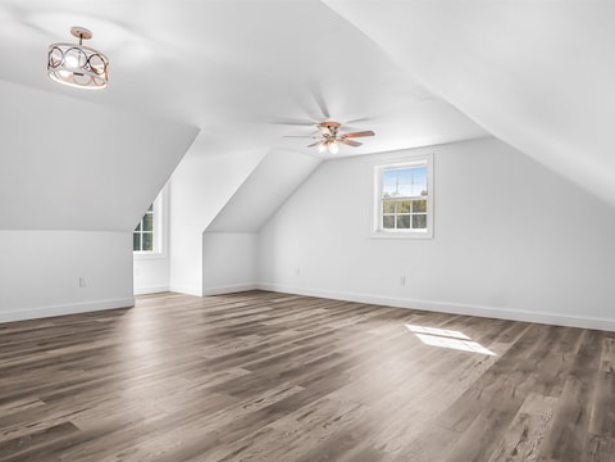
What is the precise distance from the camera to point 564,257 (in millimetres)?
4995

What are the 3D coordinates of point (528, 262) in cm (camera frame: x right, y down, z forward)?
(272, 39, 524)

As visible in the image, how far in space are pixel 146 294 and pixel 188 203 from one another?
1.72 metres

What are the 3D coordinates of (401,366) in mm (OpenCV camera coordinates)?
(763, 1096, 3455)

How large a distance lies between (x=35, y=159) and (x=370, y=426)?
4.24 m

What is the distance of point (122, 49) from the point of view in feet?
9.88

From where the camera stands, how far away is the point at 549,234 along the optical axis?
5.10m

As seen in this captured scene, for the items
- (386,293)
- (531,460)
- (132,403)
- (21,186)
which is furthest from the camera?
(386,293)

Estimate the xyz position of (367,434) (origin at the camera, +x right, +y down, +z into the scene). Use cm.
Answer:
(31, 107, 225)

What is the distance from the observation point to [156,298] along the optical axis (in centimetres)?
691

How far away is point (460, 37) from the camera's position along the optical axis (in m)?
1.64

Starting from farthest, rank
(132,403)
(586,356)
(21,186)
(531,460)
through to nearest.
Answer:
1. (21,186)
2. (586,356)
3. (132,403)
4. (531,460)

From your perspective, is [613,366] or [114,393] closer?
[114,393]

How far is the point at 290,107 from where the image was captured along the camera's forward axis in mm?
4329

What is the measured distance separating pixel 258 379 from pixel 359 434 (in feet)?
3.50

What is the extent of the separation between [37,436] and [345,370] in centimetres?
204

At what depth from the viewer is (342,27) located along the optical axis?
2662 millimetres

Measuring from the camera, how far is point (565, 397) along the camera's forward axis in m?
2.79

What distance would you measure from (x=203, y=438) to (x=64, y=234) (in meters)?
4.35

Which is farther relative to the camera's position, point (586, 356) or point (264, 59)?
point (586, 356)

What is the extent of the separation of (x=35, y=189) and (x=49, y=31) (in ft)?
8.38

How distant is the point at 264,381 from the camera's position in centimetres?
306

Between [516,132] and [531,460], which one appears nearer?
[531,460]
